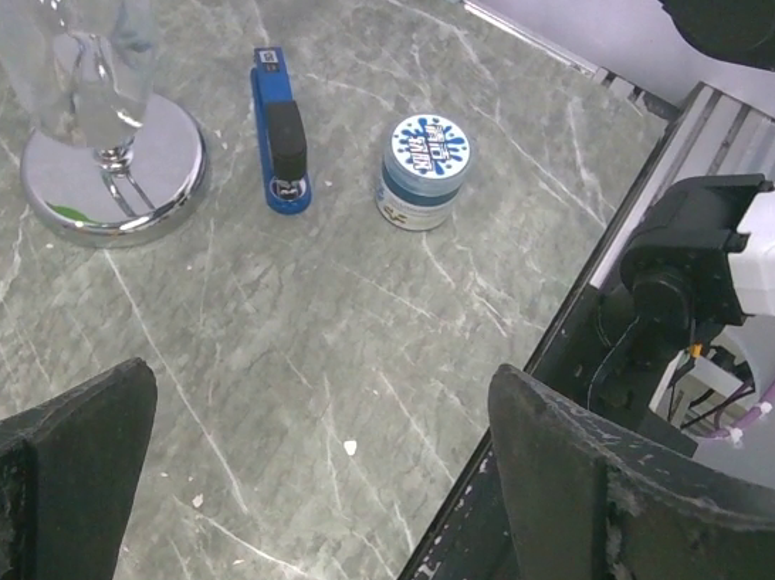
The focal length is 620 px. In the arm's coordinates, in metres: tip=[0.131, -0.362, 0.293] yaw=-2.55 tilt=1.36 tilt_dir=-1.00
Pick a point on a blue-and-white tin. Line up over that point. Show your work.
Blue-and-white tin: at (429, 149)
Where the gripper would land: (295, 518)
Offset right in the picture ≈ 0.085 m
Offset up in the picture ≈ 0.248 m
Picture right, in the arm's axes = (cos(yaw), sin(yaw)) = (cos(-2.55), sin(-2.55)) = (-0.830, -0.558)
Picture up, in the arm's axes = (-sin(yaw), cos(yaw)) = (0.558, -0.830)
Move = offset right * picture right + offset up * picture up = 0.085 * (-0.830, -0.558) + 0.248 * (0.558, -0.830) = (0.068, -0.253) m
Target = tip + move = (0.131, -0.362) + (0.068, -0.253) = (0.199, -0.615) m
Length of the move = sqrt(0.068^2 + (-0.253)^2) = 0.262 m
Lined up before the move (within 0.02 m)? 0.262 >= 0.02, so no
